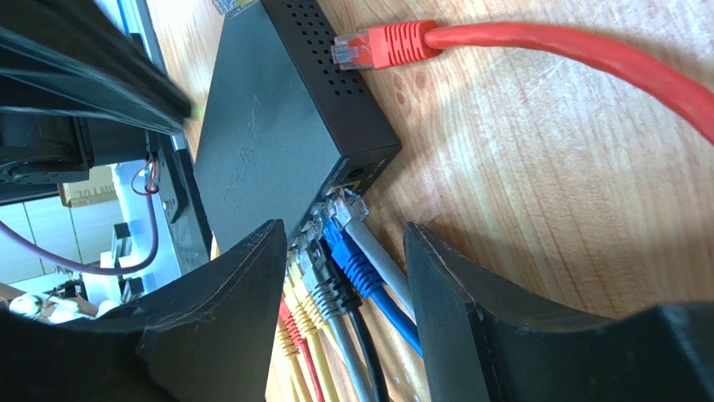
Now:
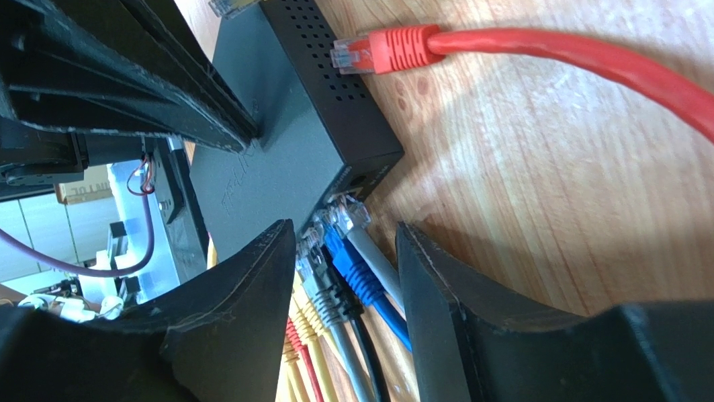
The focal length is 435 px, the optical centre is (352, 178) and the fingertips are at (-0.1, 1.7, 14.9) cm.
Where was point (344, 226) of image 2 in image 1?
[342, 218]
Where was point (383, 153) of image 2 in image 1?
[381, 146]
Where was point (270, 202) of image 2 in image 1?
[270, 196]
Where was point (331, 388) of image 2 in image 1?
[330, 382]
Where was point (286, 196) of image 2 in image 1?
[286, 190]
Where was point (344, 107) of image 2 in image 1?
[342, 102]
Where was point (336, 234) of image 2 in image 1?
[335, 226]
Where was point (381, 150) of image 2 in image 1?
[379, 143]
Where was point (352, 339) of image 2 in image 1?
[351, 332]
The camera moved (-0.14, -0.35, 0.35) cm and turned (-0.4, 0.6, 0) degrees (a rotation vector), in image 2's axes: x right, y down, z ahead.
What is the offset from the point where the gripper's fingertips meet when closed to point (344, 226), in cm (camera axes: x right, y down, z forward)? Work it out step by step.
Match in image 1: (342, 218)
Lens distortion: small
Without the rotation = (342, 218) rotated by (0.4, -0.6, 0) degrees = (337, 215)
Shift in y = 215 - 226 = -11 px
Pixels from centre = 215 - 178 = 37 px
Depth = (focal length * move down - pixels from centre * move ahead) / shift = (435 * (-0.35) - 37 * 0.35) / (-11) = (-152.25 - 12.95) / (-11) = -165.2 / (-11) = 15.0 cm
Right of the camera = (x - centre x) * depth / focal length = (344 - 352) * 15.0 / 435 = -0.3 cm
Down from the camera = (y - centre y) * depth / focal length = (226 - 178) * 15.0 / 435 = 1.7 cm
Offset = (right, down, depth) - fingertips = (-0.3, 1.7, 15.0) - (-0.1, 1.7, 14.9) = (-0.2, 0.0, 0.1) cm
Between the fingers? yes
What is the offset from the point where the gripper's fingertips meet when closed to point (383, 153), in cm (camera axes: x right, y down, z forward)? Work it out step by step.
Match in image 1: (381, 146)
Lens distortion: small
Without the rotation = (381, 146) rotated by (0.4, -0.6, 0) degrees = (376, 143)
Shift in y = 143 - 153 = -10 px
Pixels from centre = 143 - 178 = -35 px
Depth = (focal length * move down - pixels from centre * move ahead) / shift = (435 * (-0.35) - (-35) * 0.35) / (-10) = (-152.25 - (-12.25)) / (-10) = -140 / (-10) = 14.0 cm
Right of the camera = (x - centre x) * depth / focal length = (383 - 352) * 14.0 / 435 = 1.0 cm
Down from the camera = (y - centre y) * depth / focal length = (153 - 178) * 14.0 / 435 = -0.8 cm
Offset = (right, down, depth) - fingertips = (1.0, -0.8, 14.0) - (-0.1, 1.7, 14.9) = (1.1, -2.5, -0.9) cm
Between the fingers? no
